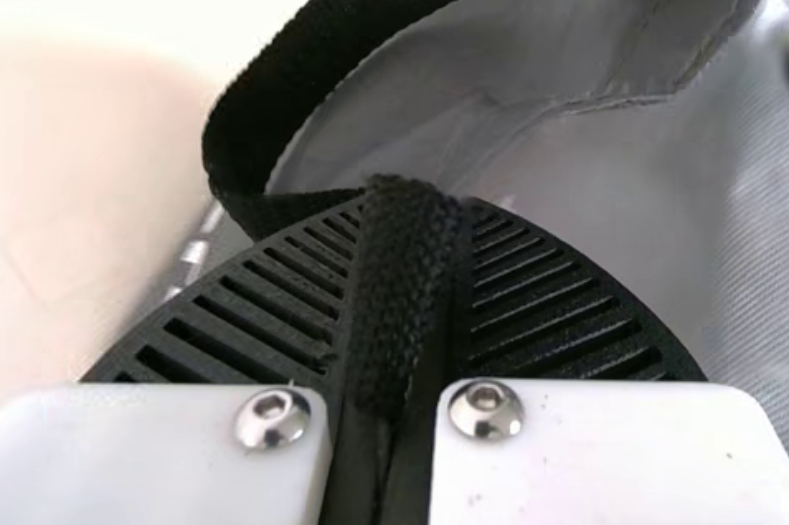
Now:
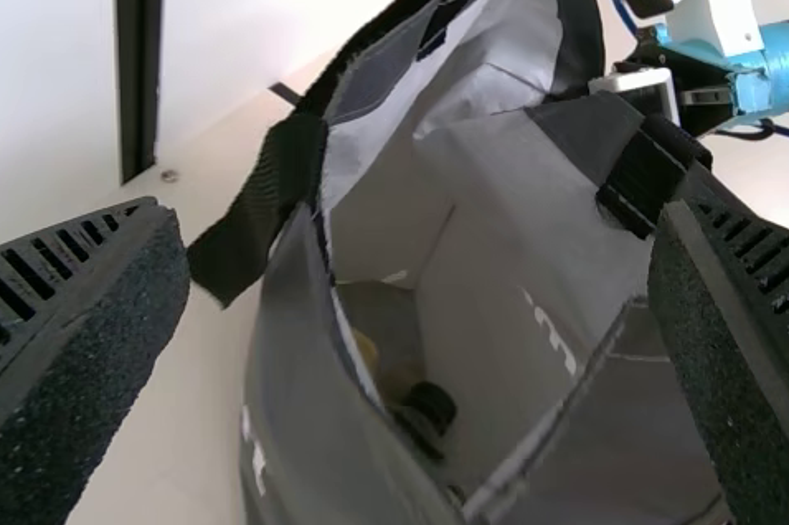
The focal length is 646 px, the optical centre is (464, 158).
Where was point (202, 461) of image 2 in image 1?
[132, 204]
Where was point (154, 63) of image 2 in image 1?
out of view
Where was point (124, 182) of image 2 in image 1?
out of view
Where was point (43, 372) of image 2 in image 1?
on the gripper
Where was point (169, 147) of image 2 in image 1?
out of view
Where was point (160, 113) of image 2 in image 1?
out of view
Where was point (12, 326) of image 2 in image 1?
on the gripper
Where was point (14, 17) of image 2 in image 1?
out of view
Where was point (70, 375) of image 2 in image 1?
on the gripper
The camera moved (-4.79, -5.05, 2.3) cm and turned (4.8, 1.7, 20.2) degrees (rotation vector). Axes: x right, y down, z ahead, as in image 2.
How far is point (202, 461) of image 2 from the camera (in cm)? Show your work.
In image 1: (132, 204)
Lens distortion: small
Without the rotation = (132, 204) rotated by (-4.8, -1.7, -20.2) degrees = (149, 378)
Parallax in y = 378 − 461 = -83 px
Pixels from centre = 378 − 158 = 220 px
Depth = (focal length × move down − pixels from centre × move ahead) ÷ parallax = (646 × (-5.05) − 220 × 2.3) ÷ (-83) = (-3262.3 − 506) ÷ (-83) = -3768.3 ÷ (-83) = 45.4 cm
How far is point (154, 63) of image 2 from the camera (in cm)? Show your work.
In image 1: out of view, so can't triangulate
Depth by eye ≈ 50.6 cm
